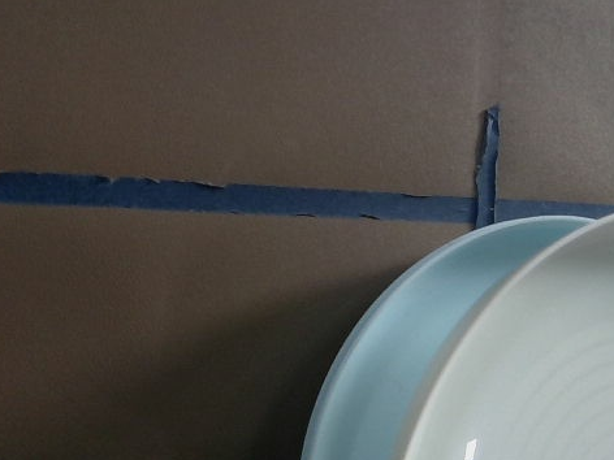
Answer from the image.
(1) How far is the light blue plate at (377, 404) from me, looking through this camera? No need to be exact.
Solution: 20 centimeters
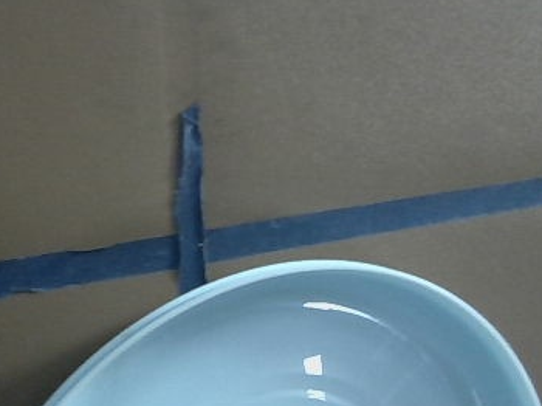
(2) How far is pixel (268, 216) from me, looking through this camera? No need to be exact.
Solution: 21 centimeters
